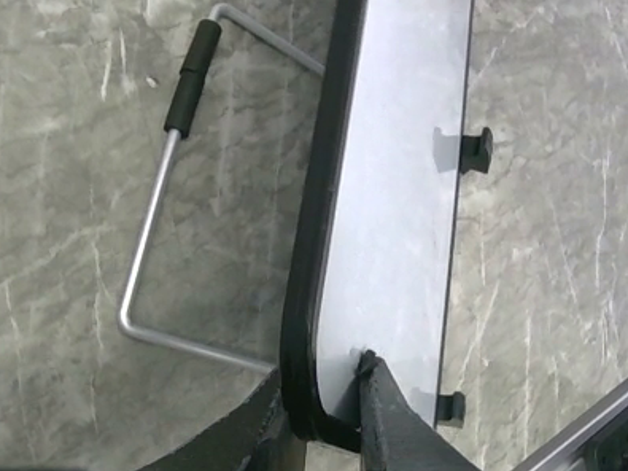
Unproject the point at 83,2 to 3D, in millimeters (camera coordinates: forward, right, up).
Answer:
(255, -88, 89)

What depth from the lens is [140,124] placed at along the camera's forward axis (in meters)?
0.261

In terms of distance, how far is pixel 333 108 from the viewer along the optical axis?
0.137 metres

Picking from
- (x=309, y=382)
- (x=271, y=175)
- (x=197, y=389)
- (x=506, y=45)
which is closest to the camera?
(x=309, y=382)

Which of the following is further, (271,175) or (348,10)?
(271,175)

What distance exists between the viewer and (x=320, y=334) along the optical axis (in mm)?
114

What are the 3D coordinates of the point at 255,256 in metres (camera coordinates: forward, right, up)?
(0.285, -0.026, -0.010)

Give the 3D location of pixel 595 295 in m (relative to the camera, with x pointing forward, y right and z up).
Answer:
(0.459, 0.215, -0.045)

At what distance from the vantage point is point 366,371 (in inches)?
5.01

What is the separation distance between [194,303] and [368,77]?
0.146m

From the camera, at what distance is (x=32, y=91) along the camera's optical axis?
238 millimetres

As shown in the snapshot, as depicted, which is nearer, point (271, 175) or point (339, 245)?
point (339, 245)

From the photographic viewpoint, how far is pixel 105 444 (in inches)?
9.23

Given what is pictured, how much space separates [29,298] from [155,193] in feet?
0.207

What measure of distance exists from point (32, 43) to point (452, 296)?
0.243 meters

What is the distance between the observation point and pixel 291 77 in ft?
1.018

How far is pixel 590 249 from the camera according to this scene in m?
0.463

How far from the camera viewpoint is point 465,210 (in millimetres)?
377

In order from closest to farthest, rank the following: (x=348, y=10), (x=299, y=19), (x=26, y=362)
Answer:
(x=348, y=10) → (x=26, y=362) → (x=299, y=19)

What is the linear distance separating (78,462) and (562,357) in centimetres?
32.7

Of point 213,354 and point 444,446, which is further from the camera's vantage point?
point 213,354

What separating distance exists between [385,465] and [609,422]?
0.438 meters

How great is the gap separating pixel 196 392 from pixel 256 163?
0.348 feet
